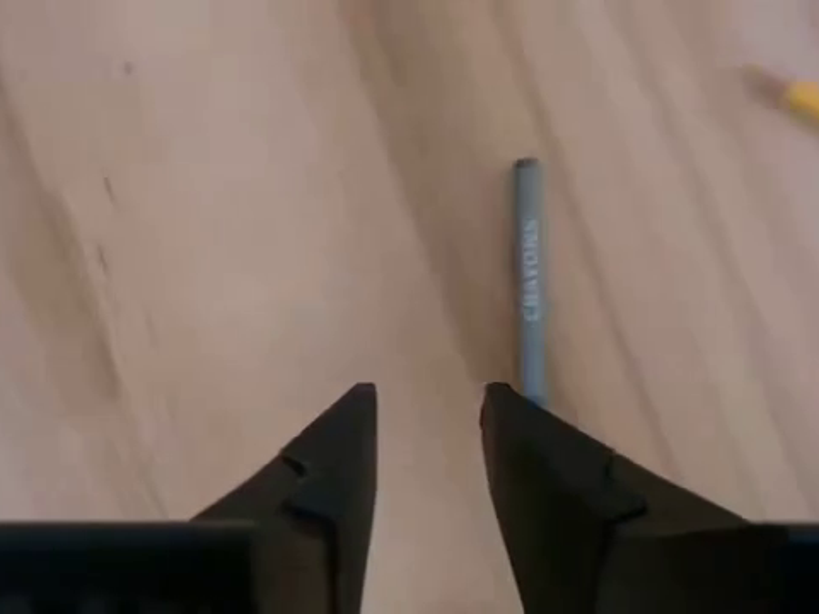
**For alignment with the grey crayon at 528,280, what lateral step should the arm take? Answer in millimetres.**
Right 37 mm.

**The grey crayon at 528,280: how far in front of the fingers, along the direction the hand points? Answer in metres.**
0.079 m.

